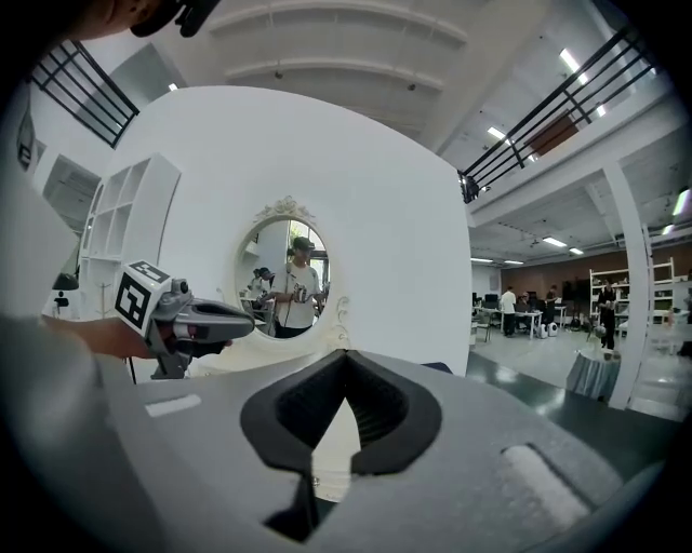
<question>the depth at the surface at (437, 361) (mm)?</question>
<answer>~741 millimeters</answer>
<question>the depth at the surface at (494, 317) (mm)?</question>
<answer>~3995 millimeters</answer>
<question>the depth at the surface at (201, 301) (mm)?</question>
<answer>~200 millimeters</answer>
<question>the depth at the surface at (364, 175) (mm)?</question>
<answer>~762 millimeters</answer>
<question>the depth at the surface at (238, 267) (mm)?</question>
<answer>~656 millimeters</answer>
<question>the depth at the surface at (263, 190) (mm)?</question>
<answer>~687 millimeters</answer>
